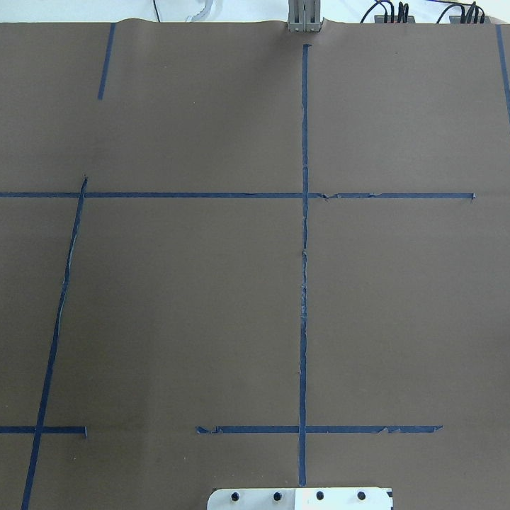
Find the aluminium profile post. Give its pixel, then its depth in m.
(303, 16), 0.992 m
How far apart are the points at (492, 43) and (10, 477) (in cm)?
116.3
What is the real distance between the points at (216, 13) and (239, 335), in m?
0.822
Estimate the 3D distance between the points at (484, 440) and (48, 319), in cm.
72.7
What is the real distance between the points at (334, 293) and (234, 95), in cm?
45.2
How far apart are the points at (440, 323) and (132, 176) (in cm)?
61.1
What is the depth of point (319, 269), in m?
0.850
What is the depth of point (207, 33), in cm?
102.8
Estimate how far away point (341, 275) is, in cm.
84.7
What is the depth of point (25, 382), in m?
0.774
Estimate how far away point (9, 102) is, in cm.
96.8
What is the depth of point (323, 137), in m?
0.943
